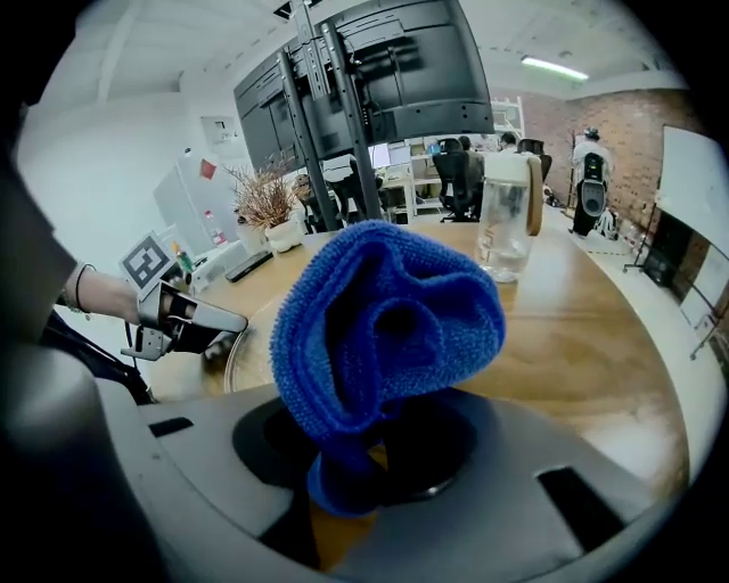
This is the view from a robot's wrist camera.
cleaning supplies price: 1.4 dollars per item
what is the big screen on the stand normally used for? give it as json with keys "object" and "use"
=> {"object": "big screen", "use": "showing video or presentations"}
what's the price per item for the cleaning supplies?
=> it's 1.4 dollars per item.
What depth does the camera see the spot located at <240, 342> at in centimeters? A rough figure will do.
=> 21 centimetres
What's the 3D distance pixel <428, 342> to the spot located at <240, 342> in centimeters? A rough figure will do.
=> 26 centimetres
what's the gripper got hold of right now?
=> a blue cloth
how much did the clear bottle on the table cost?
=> can't tell from the photo
